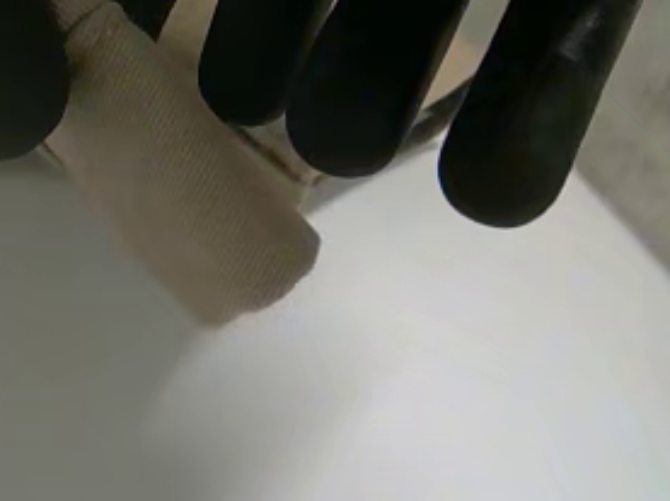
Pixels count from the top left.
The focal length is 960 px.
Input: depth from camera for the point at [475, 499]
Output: 0.383 m
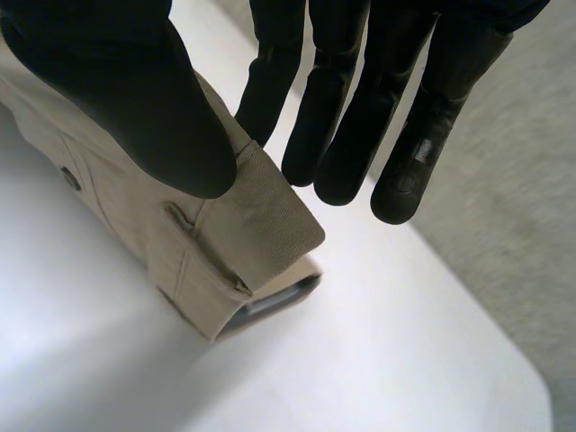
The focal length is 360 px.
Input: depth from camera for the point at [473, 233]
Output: 0.691 m
